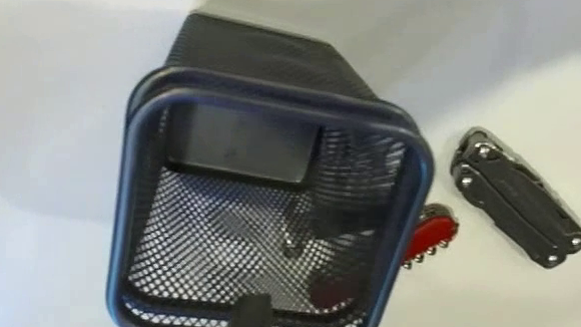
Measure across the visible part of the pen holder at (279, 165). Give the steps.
True size ≈ 9.8 cm
Edges: (121, 169), (420, 205)
Size in the image = sqrt((420 - 121)^2 + (205 - 169)^2) = 301 px
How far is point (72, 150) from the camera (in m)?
0.349
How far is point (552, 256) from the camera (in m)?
0.413
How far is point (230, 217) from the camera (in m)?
0.370
